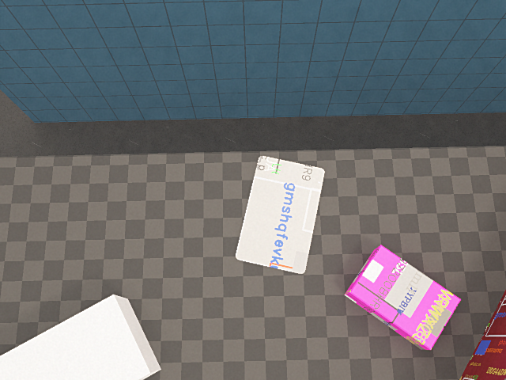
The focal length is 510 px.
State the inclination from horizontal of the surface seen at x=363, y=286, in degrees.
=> 0
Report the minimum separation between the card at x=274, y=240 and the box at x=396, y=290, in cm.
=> 3.4
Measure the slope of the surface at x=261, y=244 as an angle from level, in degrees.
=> 0
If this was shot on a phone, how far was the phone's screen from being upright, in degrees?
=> 74
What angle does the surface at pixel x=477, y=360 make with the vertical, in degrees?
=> 0
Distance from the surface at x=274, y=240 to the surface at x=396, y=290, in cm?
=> 9.6
